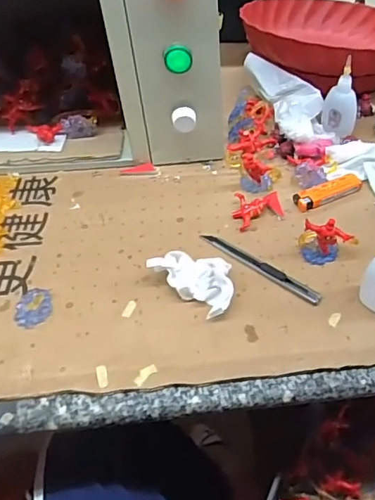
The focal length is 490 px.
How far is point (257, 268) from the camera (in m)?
0.468
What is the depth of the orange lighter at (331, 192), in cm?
54.4
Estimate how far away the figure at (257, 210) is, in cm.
52.5
